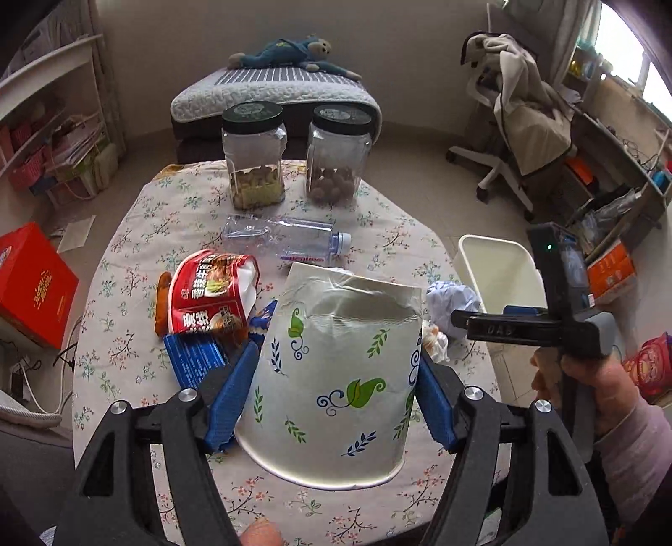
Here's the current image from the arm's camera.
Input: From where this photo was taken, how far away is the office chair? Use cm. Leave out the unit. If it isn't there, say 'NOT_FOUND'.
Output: 102.5
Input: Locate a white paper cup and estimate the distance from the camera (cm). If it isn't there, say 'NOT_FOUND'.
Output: (345, 336), 8.9 centimeters
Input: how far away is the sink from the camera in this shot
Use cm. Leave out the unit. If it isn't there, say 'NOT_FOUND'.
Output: NOT_FOUND
